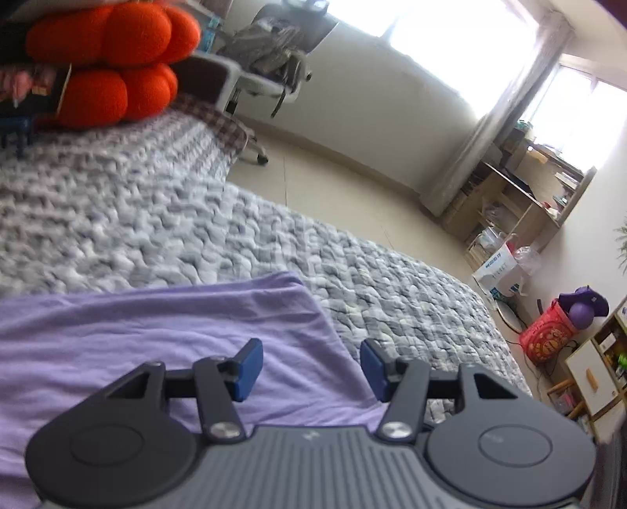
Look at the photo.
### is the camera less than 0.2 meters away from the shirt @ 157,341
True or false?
true

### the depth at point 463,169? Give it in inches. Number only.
80.8

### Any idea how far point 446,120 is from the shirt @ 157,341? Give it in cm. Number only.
262.6

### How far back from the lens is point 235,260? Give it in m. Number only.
0.253

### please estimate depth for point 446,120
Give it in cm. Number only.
202.9

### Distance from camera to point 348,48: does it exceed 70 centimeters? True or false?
true

